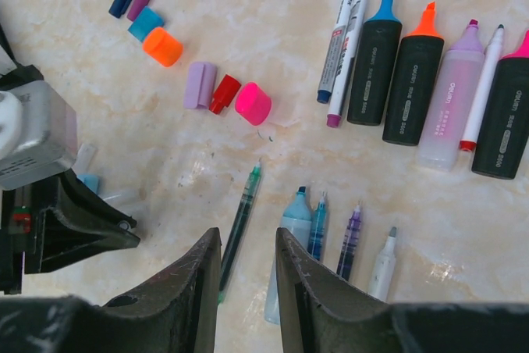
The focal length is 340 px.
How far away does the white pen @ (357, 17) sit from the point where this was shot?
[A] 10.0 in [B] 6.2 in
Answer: A
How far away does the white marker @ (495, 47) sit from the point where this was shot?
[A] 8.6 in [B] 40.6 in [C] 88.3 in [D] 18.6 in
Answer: A
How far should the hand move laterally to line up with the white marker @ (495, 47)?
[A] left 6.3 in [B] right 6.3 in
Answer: B
